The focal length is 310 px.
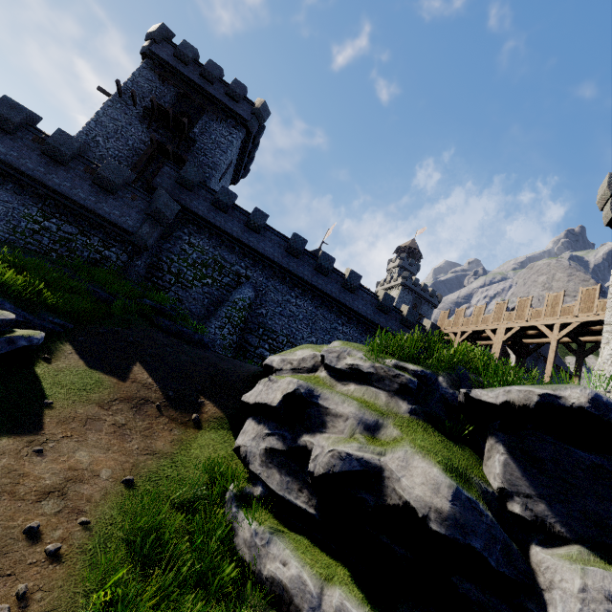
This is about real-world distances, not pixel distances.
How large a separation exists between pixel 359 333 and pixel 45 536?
81.3 feet

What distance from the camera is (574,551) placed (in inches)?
192

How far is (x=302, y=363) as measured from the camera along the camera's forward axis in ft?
31.2

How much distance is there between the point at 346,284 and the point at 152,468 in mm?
21589

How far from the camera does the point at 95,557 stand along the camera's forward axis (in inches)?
218

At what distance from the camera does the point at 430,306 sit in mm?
69375

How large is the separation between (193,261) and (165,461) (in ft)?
57.4

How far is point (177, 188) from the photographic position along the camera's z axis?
23.6m

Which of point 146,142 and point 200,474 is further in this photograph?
point 146,142

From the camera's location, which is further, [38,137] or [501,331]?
[501,331]

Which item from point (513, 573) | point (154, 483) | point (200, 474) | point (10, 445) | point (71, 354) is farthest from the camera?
point (71, 354)

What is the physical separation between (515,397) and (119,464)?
917cm

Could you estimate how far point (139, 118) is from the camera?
83.9ft

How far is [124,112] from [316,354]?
91.9 feet

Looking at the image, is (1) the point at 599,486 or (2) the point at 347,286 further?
(2) the point at 347,286

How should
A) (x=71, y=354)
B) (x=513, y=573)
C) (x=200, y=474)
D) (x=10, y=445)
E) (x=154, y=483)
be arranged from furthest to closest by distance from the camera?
(x=71, y=354), (x=200, y=474), (x=154, y=483), (x=10, y=445), (x=513, y=573)

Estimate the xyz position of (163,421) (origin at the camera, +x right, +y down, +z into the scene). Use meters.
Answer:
(-4.92, 3.96, 10.52)

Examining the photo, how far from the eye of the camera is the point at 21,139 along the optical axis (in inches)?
710

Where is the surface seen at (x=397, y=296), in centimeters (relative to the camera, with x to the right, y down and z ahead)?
(1990, -198, 6669)

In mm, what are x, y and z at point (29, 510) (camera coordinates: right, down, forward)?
(-5071, 3740, 5605)

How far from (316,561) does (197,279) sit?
20.8 m

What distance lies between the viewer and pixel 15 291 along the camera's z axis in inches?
412

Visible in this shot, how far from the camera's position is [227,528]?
22.9 feet
